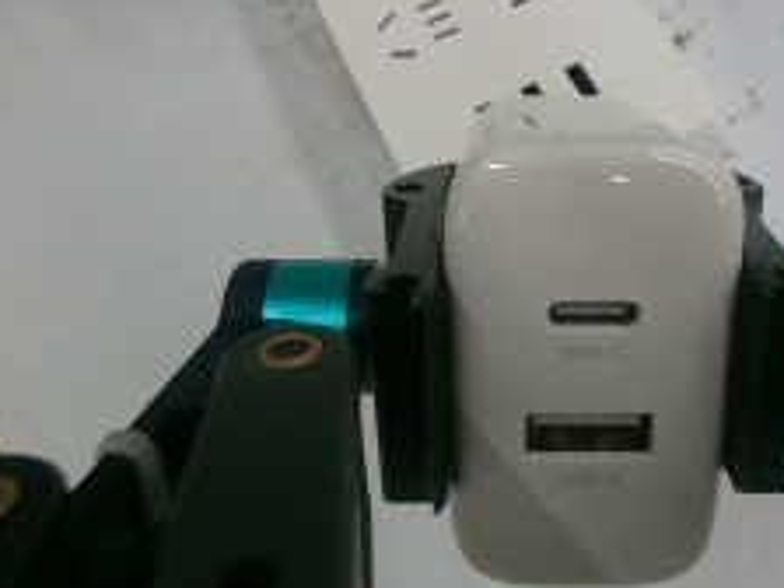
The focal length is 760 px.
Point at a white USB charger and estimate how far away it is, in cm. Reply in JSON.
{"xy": [593, 358], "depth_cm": 8.9}
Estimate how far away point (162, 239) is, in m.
0.238
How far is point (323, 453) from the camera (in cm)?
6.1
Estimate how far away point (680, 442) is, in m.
0.092
